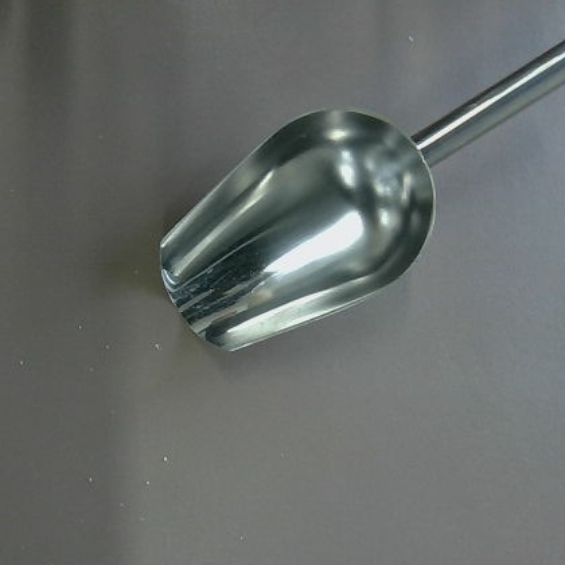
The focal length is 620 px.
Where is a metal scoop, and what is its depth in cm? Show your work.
Position in the image: (304, 265)
Edge pixels: (339, 111), (424, 242)
Apparent size = sqrt((424 - 339)^2 + (242 - 111)^2) = 156 px
True size: about 8.0 cm
Distance from the camera = focal length * true size / apparent size = 620 * 8.0 / 156 = 31.8 cm
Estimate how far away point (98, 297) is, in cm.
34.7
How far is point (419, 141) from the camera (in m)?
0.313
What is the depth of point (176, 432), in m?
0.349
